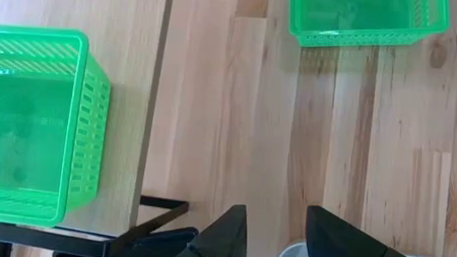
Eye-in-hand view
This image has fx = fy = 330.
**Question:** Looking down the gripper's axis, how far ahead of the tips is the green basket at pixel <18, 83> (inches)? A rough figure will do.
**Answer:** Something like 6 in.

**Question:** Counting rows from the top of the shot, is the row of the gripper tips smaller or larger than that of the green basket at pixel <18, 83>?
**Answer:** The row number is larger for the gripper tips.

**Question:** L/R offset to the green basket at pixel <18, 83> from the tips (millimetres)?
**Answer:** Probably 189 mm left.

